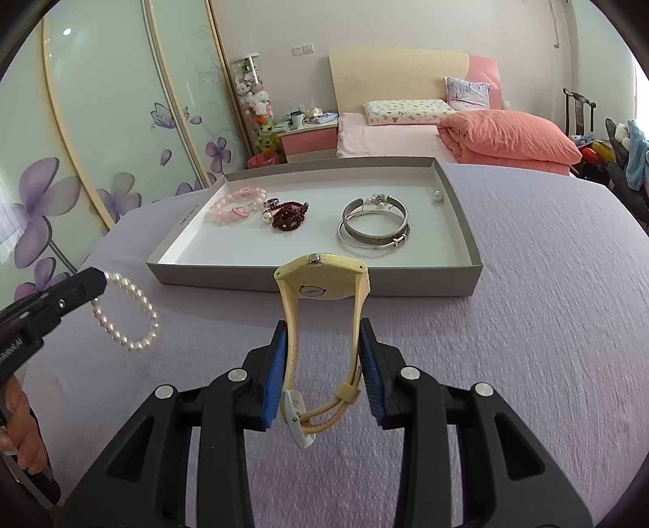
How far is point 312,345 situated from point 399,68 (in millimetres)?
2164

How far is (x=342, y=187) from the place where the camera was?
323mm

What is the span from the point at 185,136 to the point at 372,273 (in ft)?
5.35

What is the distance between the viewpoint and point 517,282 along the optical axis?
0.17 metres

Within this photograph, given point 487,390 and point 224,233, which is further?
point 224,233

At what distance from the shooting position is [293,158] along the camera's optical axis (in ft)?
6.18

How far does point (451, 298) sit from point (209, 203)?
1.107 feet

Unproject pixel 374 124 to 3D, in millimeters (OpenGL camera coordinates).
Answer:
(342, 945, -1498)

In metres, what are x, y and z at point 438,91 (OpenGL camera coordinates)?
(0.943, 1.419, -1.545)

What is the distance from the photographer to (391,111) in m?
1.44

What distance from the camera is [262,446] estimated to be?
0.12 m

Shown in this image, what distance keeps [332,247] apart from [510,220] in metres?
0.21

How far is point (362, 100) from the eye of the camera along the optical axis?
5.617 feet

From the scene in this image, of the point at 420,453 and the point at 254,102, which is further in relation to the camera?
the point at 254,102

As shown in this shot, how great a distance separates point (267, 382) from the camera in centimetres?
7.6

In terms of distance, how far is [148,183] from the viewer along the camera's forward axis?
1033 mm

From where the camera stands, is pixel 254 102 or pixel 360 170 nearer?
pixel 360 170
